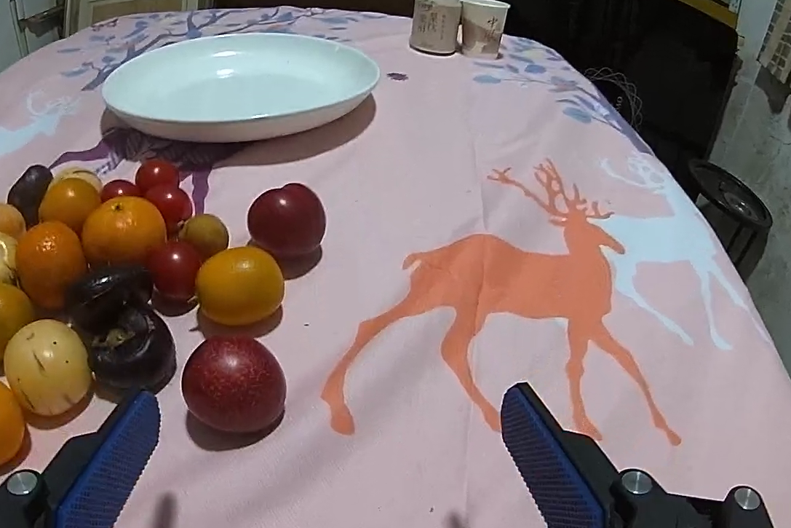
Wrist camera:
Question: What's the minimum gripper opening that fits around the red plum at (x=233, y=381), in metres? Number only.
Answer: 0.039

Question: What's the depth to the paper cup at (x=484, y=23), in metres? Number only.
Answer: 0.524

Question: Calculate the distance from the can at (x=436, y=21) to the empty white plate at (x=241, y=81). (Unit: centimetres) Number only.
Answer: 28.7

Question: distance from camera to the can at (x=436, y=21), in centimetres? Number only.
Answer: 52.6

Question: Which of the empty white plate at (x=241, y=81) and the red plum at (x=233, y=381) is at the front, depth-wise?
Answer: red plum

